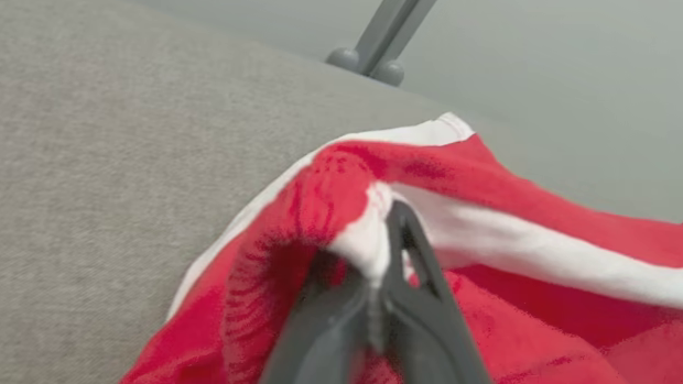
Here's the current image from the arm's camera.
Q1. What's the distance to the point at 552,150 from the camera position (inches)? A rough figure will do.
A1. 17in

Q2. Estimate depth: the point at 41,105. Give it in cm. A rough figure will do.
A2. 22cm

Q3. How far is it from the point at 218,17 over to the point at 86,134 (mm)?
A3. 430mm

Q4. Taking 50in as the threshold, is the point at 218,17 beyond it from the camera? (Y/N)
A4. N

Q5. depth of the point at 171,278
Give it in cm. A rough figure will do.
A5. 19cm

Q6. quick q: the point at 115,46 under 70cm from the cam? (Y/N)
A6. Y

